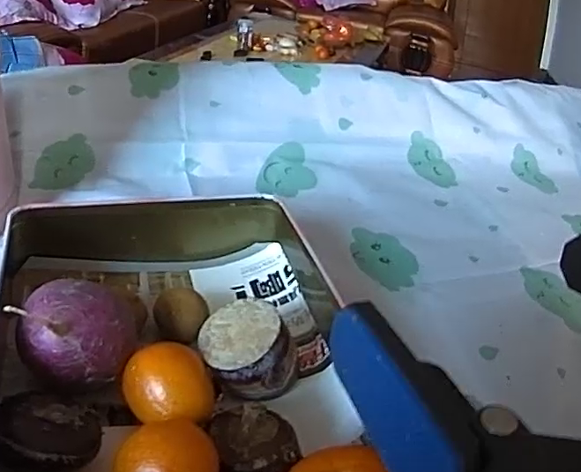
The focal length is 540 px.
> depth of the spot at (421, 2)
354.6 cm.
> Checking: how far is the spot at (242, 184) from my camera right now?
41.1 cm.
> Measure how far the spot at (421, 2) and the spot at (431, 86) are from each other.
346.7 cm.
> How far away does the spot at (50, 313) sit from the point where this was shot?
19.6 cm.
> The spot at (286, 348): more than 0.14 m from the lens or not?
Yes.
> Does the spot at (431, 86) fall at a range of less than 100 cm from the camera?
Yes.
